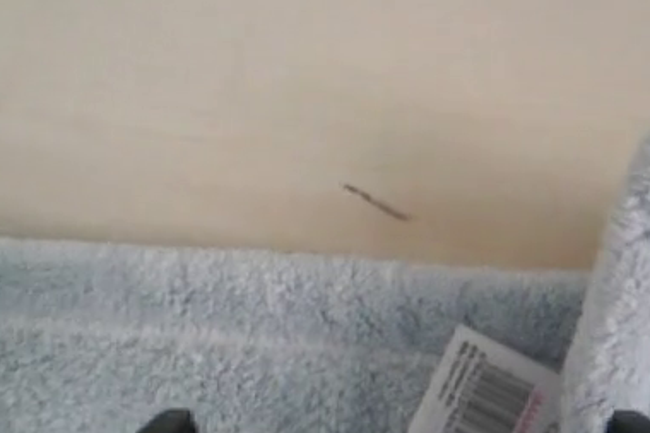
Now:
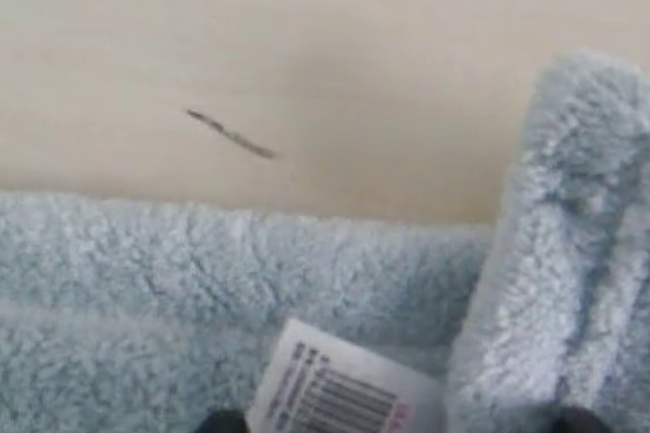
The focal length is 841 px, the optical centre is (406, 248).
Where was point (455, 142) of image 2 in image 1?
[549, 207]
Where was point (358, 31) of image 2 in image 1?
[472, 124]
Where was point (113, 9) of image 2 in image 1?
[285, 110]
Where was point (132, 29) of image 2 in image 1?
[299, 125]
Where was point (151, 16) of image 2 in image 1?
[314, 115]
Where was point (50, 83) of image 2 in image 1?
[237, 166]
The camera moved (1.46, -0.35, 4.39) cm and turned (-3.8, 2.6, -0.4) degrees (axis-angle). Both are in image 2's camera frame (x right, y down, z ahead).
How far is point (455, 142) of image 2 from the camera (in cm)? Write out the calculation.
In image 1: (549, 207)
Lens distortion: small
Corrected for the turn = (549, 207) rotated by (3.8, -2.6, 0.4) degrees = (511, 152)
Disparity in x = 511 - 455 = 56 px
Pixels from centre = 511 - 406 = 105 px
Depth = (focal length * move right - pixels from centre * move ahead) / disparity = (841 * 1.46 - 105 * 4.39) / 56 = (1227.86 - 460.95) / 56 = 766.91 / 56 = 13.7 cm
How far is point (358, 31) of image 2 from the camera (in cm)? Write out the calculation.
In image 1: (472, 124)
Lens distortion: small
Corrected for the turn = (472, 124) rotated by (3.8, -2.6, 0.4) degrees = (435, 67)
Disparity in x = 435 - 358 = 77 px
Pixels from centre = 435 - 406 = 29 px
Depth = (focal length * move right - pixels from centre * move ahead) / disparity = (841 * 1.46 - 29 * 4.39) / 77 = (1227.86 - 127.31) / 77 = 1100.55 / 77 = 14.3 cm
